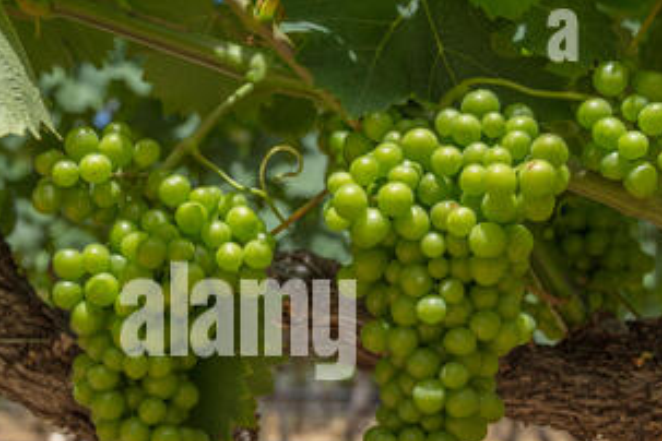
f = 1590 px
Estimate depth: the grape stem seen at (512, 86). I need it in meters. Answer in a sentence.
The camera is 0.928 m from the grape stem seen at (512, 86).
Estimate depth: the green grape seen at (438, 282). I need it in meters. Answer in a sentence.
The camera is 0.911 m from the green grape seen at (438, 282).
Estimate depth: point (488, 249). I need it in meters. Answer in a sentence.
The camera is 0.879 m from point (488, 249).
